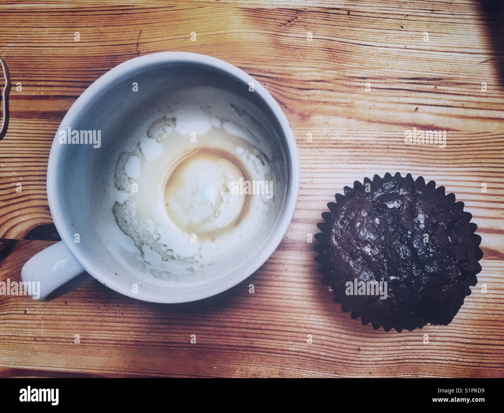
In this picture, how far from the camera is the point at column 248, row 12? 19.7 centimetres.
the depth at the mug handle at column 54, row 272? 14.7 centimetres.
Tell me the distance from the viewpoint to the dark brown paper cupcake liner at column 366, row 302. 18.2 centimetres.
